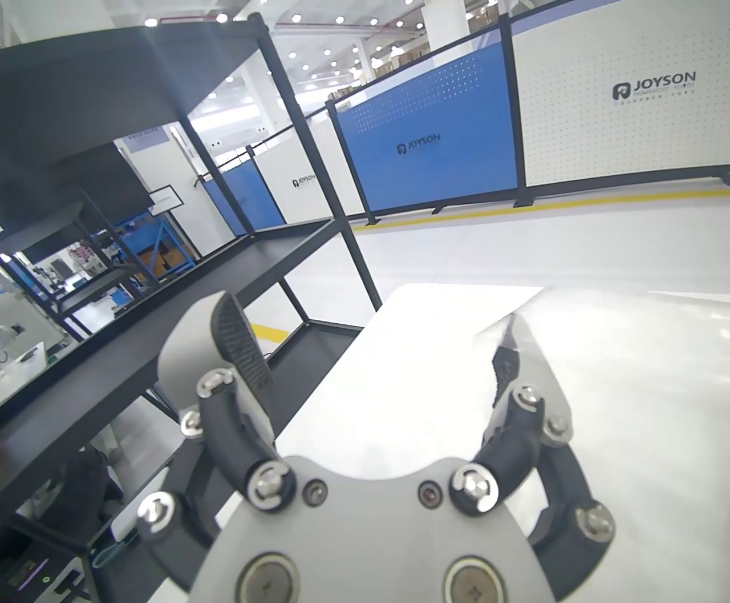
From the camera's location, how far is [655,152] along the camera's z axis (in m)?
1.473

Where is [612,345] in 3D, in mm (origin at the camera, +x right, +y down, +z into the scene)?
(214, 39, 235)

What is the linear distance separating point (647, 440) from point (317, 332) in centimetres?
81.2

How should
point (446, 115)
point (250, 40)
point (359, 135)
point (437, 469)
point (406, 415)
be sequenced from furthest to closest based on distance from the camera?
1. point (359, 135)
2. point (446, 115)
3. point (250, 40)
4. point (406, 415)
5. point (437, 469)

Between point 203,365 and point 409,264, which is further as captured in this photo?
point 409,264

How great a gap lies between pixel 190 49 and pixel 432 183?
7.401 ft

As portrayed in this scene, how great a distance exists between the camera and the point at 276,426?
619 millimetres

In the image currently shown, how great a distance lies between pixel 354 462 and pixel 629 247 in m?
1.705

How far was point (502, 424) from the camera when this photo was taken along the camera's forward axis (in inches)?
3.18

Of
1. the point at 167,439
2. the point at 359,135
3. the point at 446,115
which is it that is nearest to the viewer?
the point at 167,439

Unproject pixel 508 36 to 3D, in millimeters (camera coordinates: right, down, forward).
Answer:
(808, -1589, 1512)

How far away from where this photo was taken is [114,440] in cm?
134.8

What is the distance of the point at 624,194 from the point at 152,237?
3884 millimetres

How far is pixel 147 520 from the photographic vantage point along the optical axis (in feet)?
0.205

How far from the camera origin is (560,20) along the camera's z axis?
1.340 m

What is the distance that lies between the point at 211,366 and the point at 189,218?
12.956 ft

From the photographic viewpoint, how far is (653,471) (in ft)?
0.550

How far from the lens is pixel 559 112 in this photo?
1.628 m

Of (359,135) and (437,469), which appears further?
(359,135)

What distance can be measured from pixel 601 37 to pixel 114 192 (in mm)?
3697

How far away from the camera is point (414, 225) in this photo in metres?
2.482

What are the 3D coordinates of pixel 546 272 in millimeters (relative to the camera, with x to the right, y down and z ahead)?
(875, -146, 1365)

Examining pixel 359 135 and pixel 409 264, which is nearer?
pixel 409 264
